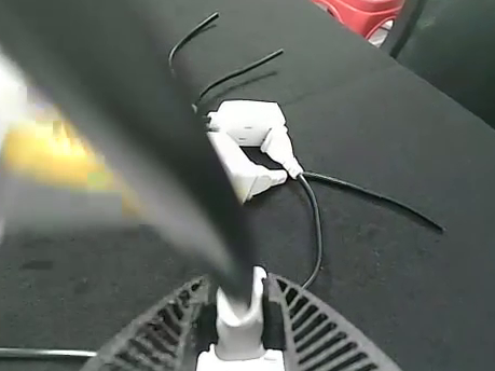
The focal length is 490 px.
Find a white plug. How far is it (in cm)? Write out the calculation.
Pixel: (238, 319)
Endpoints: (217, 313), (263, 314)
Apparent size = √((263 - 217)² + (314 - 313)²) = 46 px
Physical size ≈ 1.1 cm
Depth = focal length × physical size / apparent size = 490 × 1.1 / 46 = 11.7 cm
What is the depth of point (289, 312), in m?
0.109
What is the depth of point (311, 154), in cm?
37.6
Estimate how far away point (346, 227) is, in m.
0.336
